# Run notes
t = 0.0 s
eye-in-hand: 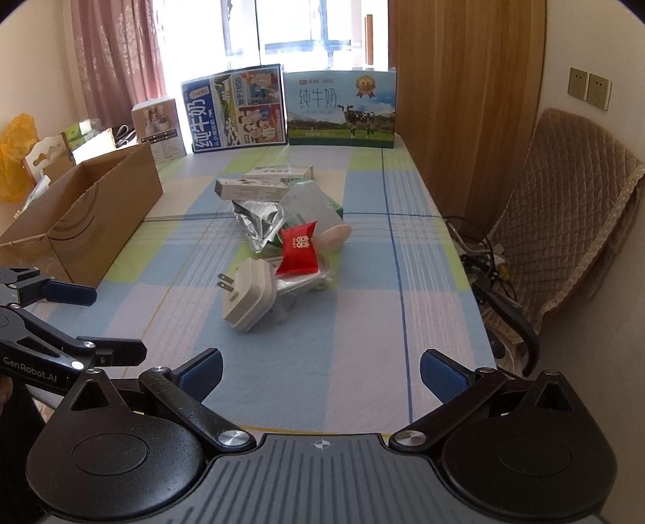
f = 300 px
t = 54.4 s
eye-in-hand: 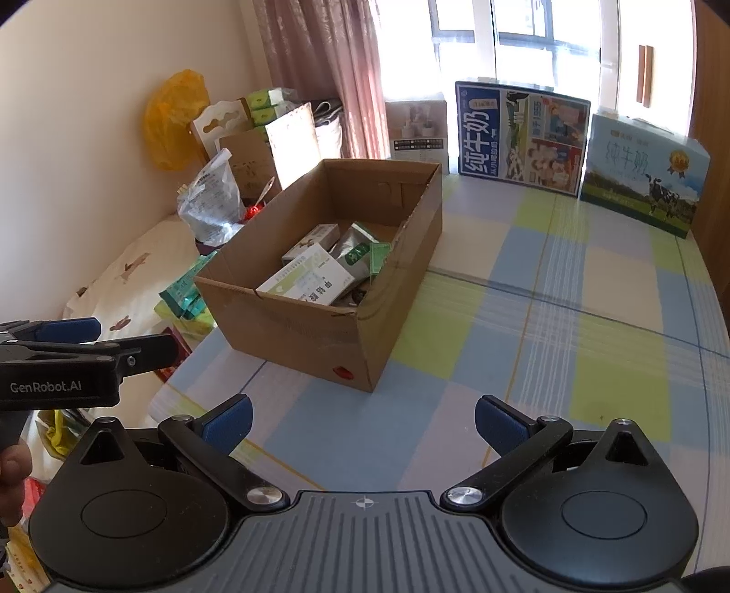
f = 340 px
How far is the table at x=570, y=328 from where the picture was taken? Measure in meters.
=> 0.39 m
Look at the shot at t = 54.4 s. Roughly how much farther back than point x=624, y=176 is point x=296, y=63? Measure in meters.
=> 1.04 m
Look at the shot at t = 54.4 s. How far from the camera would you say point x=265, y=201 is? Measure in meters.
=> 1.28 m
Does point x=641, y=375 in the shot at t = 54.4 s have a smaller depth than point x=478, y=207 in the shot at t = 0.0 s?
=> yep
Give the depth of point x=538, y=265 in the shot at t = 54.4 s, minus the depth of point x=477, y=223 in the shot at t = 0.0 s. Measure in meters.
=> -0.49 m
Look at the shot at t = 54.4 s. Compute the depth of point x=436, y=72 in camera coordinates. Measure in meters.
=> 1.49 m
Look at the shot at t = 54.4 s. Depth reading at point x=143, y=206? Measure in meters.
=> 1.39 m
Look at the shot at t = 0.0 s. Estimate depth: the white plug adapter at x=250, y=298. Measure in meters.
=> 0.28 m
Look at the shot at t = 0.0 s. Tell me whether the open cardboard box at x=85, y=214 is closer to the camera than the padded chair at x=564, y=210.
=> yep
